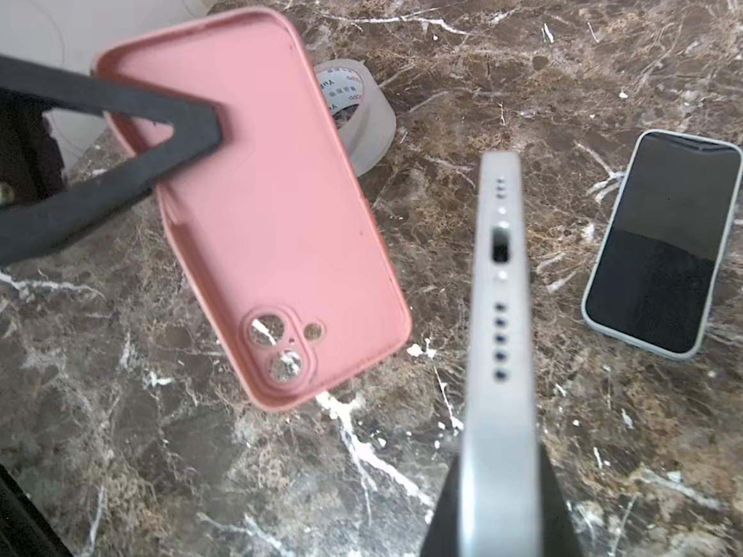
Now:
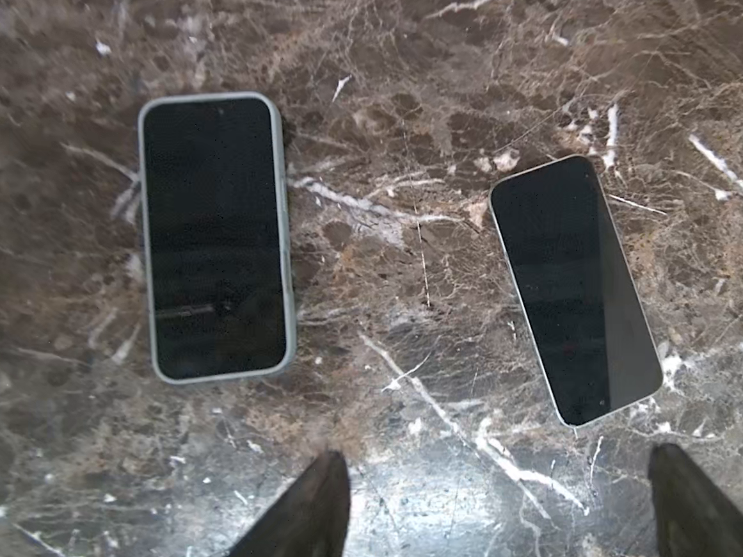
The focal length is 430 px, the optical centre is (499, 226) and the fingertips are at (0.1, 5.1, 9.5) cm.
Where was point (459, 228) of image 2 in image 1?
out of view
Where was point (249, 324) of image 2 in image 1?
[666, 309]
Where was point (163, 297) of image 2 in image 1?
[606, 261]
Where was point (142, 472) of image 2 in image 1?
[533, 384]
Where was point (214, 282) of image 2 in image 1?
[649, 265]
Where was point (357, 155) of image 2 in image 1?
out of view
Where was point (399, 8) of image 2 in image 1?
out of view
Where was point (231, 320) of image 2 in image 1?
[652, 298]
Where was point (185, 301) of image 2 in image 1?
[621, 270]
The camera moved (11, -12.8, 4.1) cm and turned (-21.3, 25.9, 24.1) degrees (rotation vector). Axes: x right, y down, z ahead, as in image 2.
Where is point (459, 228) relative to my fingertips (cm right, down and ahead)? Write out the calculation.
Same point in image 1: out of view, so can't triangulate
Depth ≈ 26.6 cm
Right of the camera = (x - centre x) * depth / focal length = (459 - 499) * 26.6 / 430 = -2.5 cm
Down from the camera = (y - centre y) * depth / focal length = (228 - 226) * 26.6 / 430 = 0.1 cm
Offset = (right, down, depth) - fingertips = (-2.5, 0.1, 26.6) - (0.1, 5.1, 9.5) = (-2.6, -5.0, 17.1) cm
If I closed now, would that point be between the fingertips? no
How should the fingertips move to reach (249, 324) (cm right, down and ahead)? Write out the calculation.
Same point in image 1: (666, 309)
Lens distortion: small
Corrected for the turn = (666, 309) rotated by (21.3, -25.9, -24.1) degrees = (453, 117)
Shift in y = 117 - 324 = -207 px
Pixels from centre = 117 - 226 = -109 px
Depth = (focal length * move down - pixels from centre * move ahead) / shift = (430 * (-12.8) - (-109) * 4.1) / (-207) = (-5504 - (-446.9)) / (-207) = -5057.1 / (-207) = 24.4 cm
Right of the camera ≈ -14.2 cm
Down from the camera ≈ 5.2 cm
Offset = (right, down, depth) - fingertips = (-14.2, 5.2, 24.4) - (0.1, 5.1, 9.5) = (-14.3, 0.1, 14.9) cm
If I closed now, would that point be between the fingertips? no
